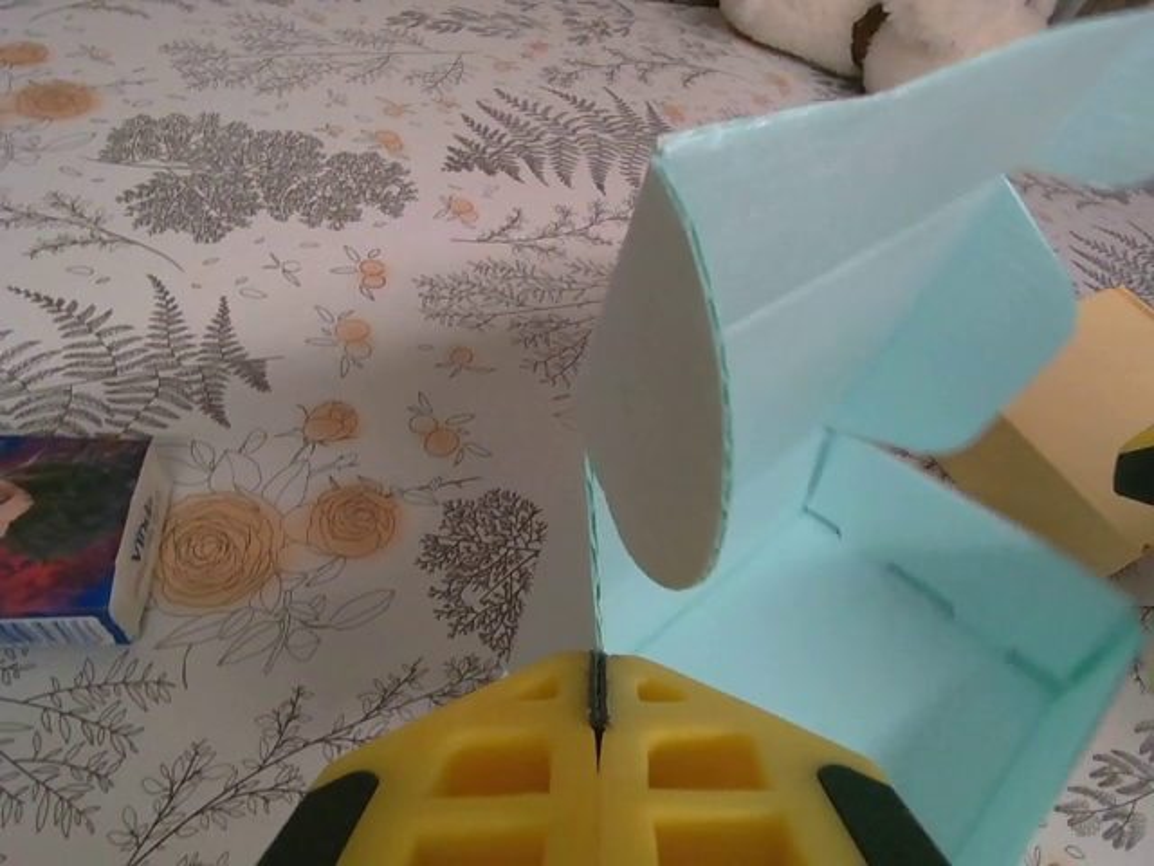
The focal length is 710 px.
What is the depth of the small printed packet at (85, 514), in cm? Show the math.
Physical span ≈ 5.5 cm
Edges: (85, 439), (85, 643)
Apparent span = 643 - 439 = 204 px
Distance = focal length × physical span / apparent span = 710 × 5.5 / 204 = 19.1 cm
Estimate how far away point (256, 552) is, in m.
0.213
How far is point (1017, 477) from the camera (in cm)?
27.6
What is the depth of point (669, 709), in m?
0.074
